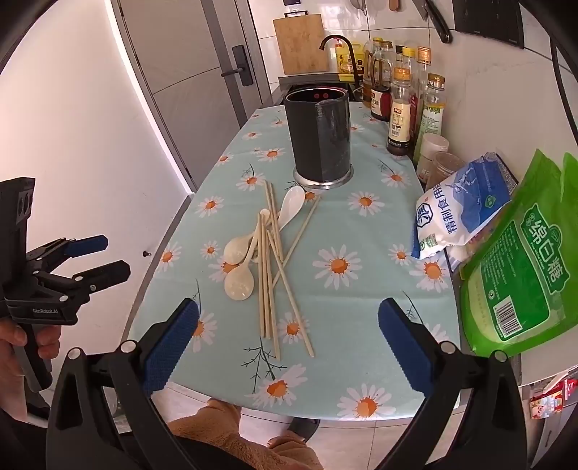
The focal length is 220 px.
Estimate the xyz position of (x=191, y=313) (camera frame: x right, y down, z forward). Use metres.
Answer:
(-0.046, 0.036, 0.097)

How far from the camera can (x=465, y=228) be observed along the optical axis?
0.220 meters

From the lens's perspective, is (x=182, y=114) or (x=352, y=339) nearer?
(x=352, y=339)

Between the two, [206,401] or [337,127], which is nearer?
[337,127]

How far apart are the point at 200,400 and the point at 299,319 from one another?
1119mm

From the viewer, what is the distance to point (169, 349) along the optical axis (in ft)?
0.242

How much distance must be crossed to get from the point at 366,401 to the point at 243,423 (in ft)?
3.376

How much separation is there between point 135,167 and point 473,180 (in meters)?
1.770

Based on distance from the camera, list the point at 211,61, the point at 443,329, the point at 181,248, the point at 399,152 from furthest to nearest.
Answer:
the point at 211,61, the point at 399,152, the point at 181,248, the point at 443,329

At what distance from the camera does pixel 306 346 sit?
235 millimetres

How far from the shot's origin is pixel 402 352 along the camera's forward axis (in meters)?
0.073

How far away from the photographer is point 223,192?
0.444 meters

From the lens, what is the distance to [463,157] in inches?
10.86

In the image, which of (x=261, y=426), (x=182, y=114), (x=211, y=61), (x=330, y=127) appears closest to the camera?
(x=330, y=127)

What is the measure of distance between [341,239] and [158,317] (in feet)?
1.001

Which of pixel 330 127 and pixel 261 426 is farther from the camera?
pixel 261 426

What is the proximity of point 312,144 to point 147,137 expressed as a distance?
1609 millimetres

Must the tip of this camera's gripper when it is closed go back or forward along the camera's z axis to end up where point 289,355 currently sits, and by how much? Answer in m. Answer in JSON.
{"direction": "forward", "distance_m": 0.102}

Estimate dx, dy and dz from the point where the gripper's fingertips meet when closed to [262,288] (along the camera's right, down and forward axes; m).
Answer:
(-0.033, 0.027, 0.158)

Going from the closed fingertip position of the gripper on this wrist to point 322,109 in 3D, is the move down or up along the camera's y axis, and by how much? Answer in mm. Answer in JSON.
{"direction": "up", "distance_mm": 229}

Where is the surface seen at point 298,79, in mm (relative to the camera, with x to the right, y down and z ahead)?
(66, -900, 1006)

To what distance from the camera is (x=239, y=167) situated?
496 mm

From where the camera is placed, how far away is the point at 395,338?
8.0cm

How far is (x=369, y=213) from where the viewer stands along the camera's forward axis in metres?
0.342

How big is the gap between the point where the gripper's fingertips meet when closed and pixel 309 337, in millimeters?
139

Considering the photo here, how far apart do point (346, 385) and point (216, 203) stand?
385mm

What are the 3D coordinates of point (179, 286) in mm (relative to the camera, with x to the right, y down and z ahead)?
(-170, 73, 317)
